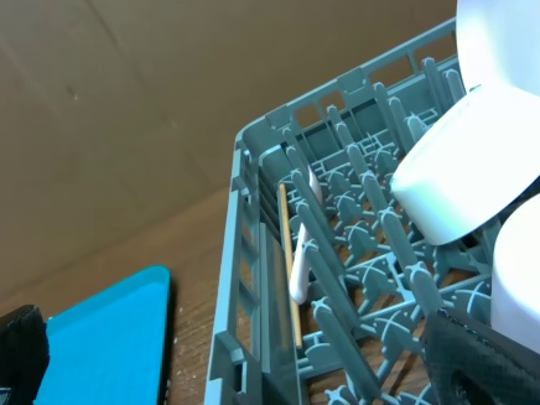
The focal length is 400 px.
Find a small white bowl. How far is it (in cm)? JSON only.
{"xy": [488, 149], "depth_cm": 23.7}
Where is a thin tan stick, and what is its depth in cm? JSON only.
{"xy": [281, 195], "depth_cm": 46.5}
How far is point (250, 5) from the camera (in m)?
0.537
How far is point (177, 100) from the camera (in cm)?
59.3
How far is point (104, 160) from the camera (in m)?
0.634
